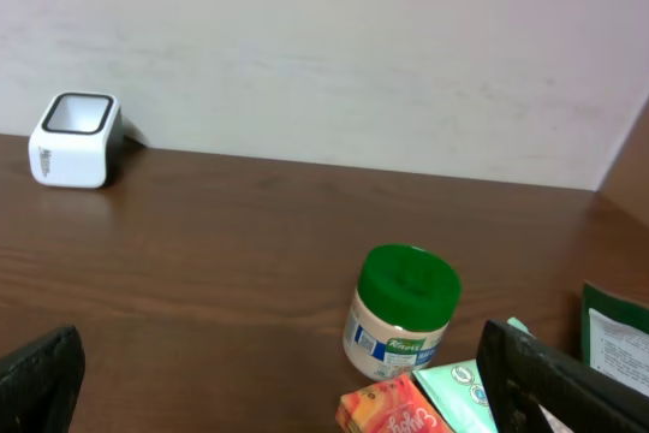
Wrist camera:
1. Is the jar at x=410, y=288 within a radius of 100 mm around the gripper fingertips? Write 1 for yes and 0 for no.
0
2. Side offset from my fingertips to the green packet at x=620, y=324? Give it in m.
Looks like 0.301 m right.
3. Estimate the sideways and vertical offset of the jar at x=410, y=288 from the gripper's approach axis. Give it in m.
The gripper should go 0.088 m right and 0.078 m down.
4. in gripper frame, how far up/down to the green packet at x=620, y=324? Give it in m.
The gripper should go 0.156 m down.
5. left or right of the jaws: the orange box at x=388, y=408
Looks like right.
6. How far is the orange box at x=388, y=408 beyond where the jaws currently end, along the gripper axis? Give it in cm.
9.4 cm from the fingertips.
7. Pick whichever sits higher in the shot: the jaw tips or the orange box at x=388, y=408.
In the shot, the jaw tips appear higher than the orange box at x=388, y=408.
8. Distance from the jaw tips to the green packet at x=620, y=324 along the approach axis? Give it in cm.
Estimated 19.8 cm.
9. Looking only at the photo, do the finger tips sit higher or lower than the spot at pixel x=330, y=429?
In the photo, the finger tips appear higher than the spot at pixel x=330, y=429.
